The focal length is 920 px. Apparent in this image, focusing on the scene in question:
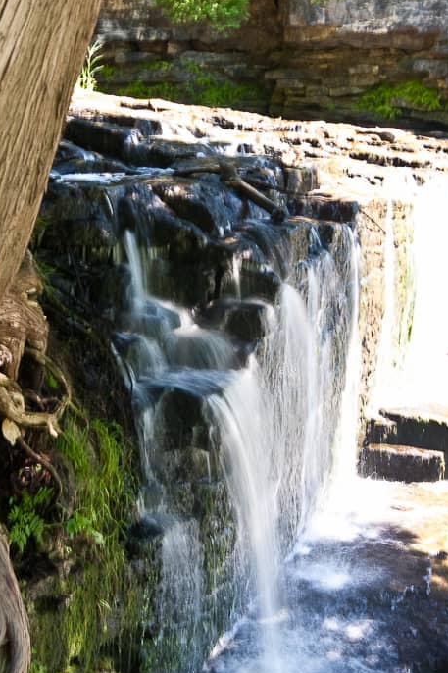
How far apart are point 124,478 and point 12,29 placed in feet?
9.97

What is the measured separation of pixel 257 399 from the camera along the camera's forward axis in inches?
264

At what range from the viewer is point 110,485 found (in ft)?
16.7

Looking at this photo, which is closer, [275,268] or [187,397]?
[187,397]

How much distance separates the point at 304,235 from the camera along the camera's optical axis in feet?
27.0

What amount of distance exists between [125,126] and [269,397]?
17.4ft

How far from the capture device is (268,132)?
43.6ft

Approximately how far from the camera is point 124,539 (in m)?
5.09

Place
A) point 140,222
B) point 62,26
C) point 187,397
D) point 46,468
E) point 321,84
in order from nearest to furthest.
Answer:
point 62,26, point 46,468, point 187,397, point 140,222, point 321,84

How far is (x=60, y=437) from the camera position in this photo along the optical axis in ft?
15.3

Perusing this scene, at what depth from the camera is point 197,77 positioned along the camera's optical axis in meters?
19.0

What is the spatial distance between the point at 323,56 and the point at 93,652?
1545cm

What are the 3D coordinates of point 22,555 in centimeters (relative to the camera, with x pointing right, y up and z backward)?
(-94, -102, -432)

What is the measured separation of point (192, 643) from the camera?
570 centimetres

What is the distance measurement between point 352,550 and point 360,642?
1.22 m

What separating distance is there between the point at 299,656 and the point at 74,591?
197cm

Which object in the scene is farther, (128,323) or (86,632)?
(128,323)

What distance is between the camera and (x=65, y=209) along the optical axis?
6707 millimetres

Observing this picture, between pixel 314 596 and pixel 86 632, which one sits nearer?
pixel 86 632

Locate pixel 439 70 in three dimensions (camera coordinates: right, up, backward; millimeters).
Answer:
(4160, 5132, -17531)

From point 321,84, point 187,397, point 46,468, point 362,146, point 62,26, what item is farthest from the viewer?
point 321,84

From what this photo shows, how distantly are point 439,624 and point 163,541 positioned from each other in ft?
7.06

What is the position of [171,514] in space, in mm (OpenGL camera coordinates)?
(-317, -1065, -5563)
